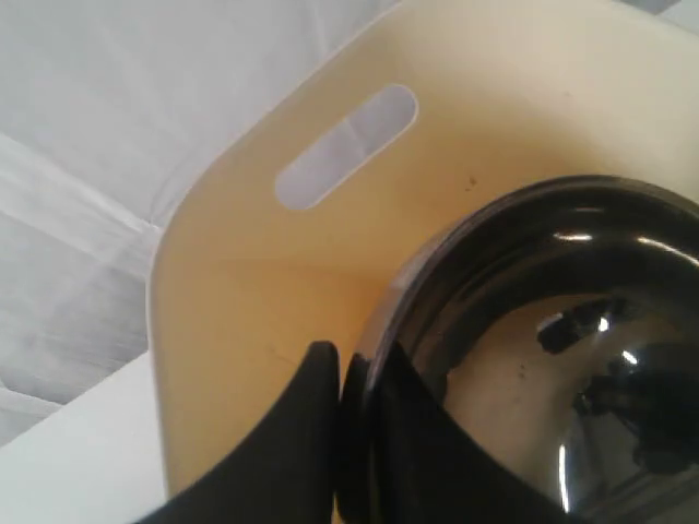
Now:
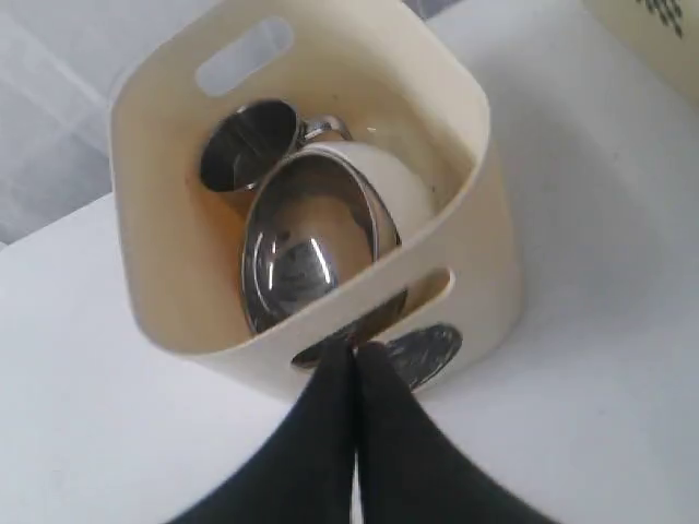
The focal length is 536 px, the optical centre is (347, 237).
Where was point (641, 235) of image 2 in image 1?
out of view
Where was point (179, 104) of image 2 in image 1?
[256, 237]
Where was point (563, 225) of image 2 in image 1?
out of view
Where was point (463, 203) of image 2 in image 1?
out of view
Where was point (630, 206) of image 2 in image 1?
out of view
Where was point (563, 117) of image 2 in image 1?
out of view
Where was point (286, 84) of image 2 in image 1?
[406, 177]
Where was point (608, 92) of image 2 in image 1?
out of view
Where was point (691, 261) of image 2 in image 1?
out of view
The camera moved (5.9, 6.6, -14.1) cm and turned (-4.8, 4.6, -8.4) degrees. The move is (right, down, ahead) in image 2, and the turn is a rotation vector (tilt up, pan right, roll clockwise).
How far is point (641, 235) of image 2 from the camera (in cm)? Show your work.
Match in image 1: out of view, so can't triangulate
Depth ~ 31.5 cm
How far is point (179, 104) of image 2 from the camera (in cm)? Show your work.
Match in image 1: (256, 237)
Lens distortion: small
With the camera's turn undone = (256, 237) rotated by (4.8, -4.6, 8.4) degrees = (215, 175)
Parallax in y = 175 - 104 = 71 px
Pixels from centre = 175 - 237 = -62 px
Depth = (focal length * move down - pixels from centre * move ahead) / parallax = (536 * 6.6 - (-62) * (-14.1)) / 71 = (3537.6 - 874.2) / 71 = 2663.4 / 71 = 37.5 cm
